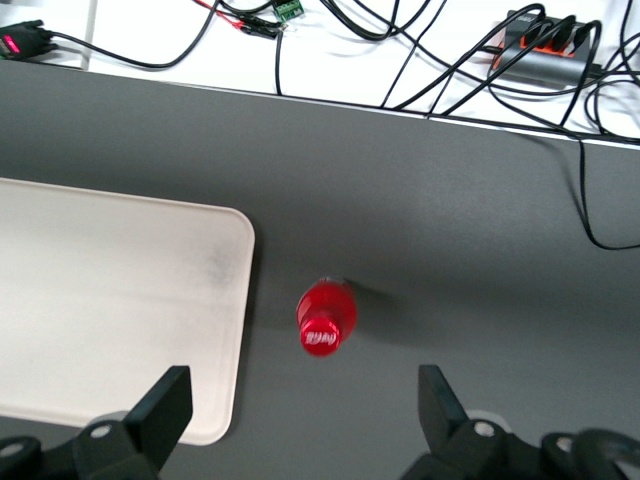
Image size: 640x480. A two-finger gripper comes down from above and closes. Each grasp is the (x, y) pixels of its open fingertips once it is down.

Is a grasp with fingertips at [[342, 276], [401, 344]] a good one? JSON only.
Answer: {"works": false, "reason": "misses"}

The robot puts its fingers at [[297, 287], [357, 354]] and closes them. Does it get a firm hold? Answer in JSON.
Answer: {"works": true}

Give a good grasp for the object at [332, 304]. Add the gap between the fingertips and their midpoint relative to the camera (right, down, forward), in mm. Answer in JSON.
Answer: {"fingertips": [[290, 309], [356, 320]], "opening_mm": 49, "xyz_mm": [-1, 55, 283]}

